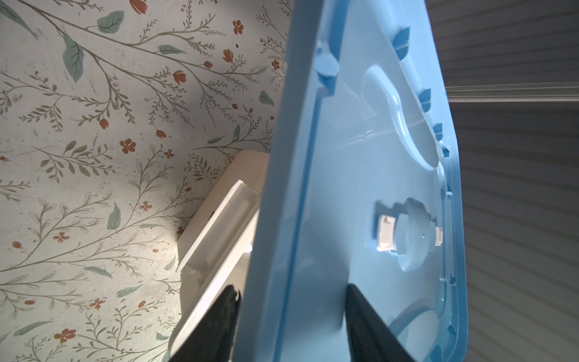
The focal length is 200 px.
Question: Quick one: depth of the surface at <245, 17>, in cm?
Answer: 29.5 cm, roughly.

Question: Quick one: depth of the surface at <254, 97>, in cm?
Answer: 33.4 cm, roughly.

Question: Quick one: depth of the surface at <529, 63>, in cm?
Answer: 49.7 cm, roughly.

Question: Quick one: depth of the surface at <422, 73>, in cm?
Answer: 14.4 cm, roughly.

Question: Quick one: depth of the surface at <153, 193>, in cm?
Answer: 28.6 cm, roughly.

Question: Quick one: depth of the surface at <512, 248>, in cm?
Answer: 59.4 cm, roughly.

